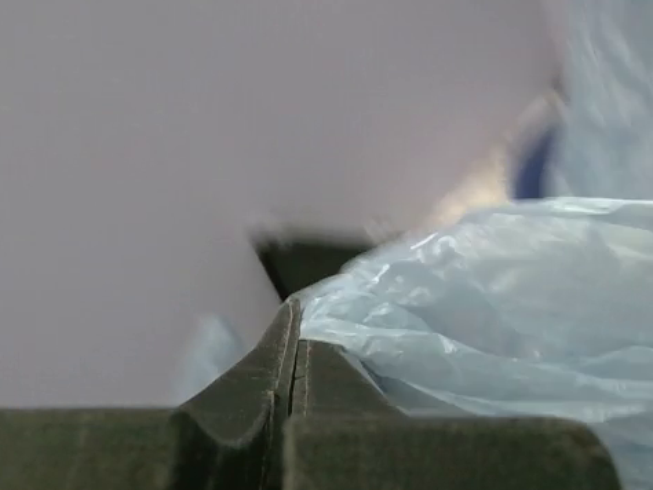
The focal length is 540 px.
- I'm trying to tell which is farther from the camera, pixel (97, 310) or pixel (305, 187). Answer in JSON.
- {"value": "pixel (305, 187)"}
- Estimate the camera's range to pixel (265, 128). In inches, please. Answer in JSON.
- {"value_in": 30.3}
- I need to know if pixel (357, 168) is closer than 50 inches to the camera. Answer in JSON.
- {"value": true}
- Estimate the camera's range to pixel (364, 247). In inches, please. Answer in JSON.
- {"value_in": 27.0}
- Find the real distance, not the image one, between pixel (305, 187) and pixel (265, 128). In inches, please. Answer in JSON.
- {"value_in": 4.6}
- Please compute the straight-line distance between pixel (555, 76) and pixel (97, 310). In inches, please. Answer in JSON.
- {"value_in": 36.5}
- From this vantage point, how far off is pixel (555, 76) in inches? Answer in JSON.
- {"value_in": 41.6}
